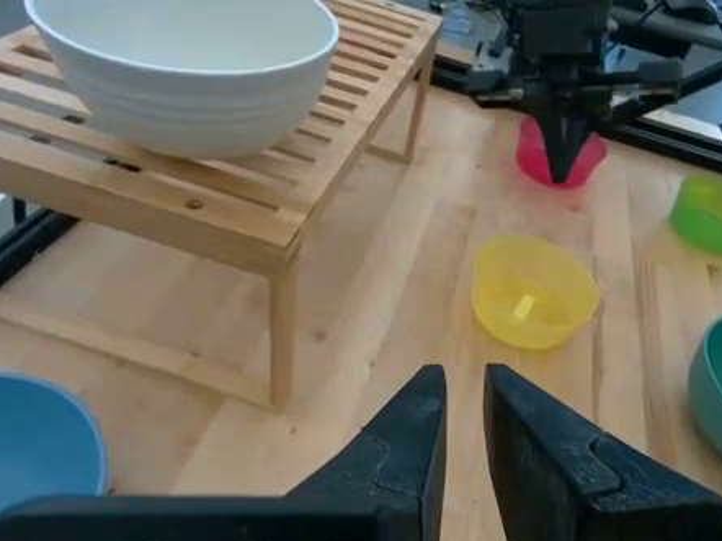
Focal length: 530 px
Give me the width of the yellow bowl at <534, 293>, please. Use a full sentence. -> The width across the yellow bowl at <534, 293> works out to 4.6 inches.
how far away is the yellow bowl at <534, 293> from the camera in this shot
Tell me briefly. -> The depth at the yellow bowl at <534, 293> is 21.0 inches.
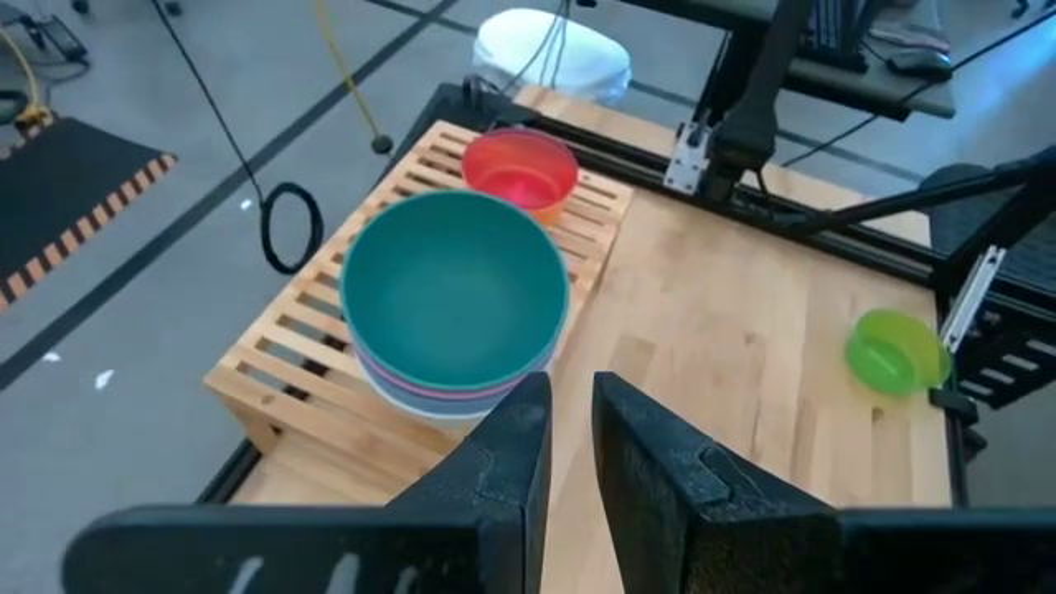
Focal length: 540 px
Give me the width of the teal bowl at <452, 273>, please. Use a full sentence. -> The width across the teal bowl at <452, 273> works out to 5.9 inches.
how far away is the teal bowl at <452, 273> from the camera in this shot
Tell me briefly. -> The depth at the teal bowl at <452, 273> is 16.1 inches.
